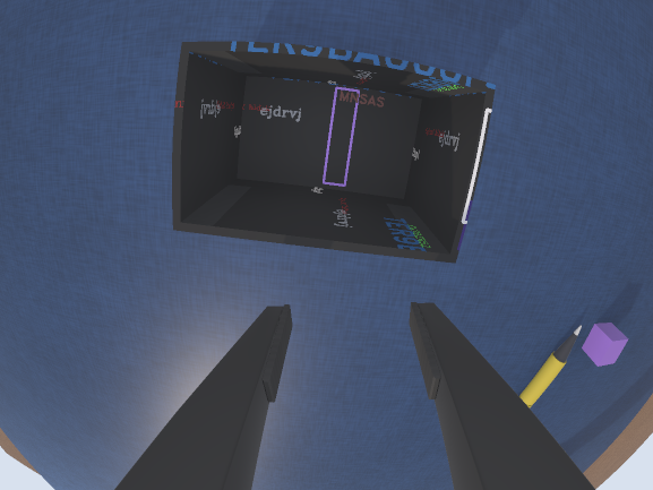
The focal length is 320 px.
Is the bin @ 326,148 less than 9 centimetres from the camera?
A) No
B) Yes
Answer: A
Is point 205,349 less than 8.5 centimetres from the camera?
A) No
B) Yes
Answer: A
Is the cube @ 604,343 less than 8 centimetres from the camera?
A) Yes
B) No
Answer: B
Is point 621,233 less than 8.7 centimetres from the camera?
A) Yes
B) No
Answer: B
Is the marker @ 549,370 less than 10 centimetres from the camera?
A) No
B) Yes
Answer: A
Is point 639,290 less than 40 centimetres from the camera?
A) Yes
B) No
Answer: A
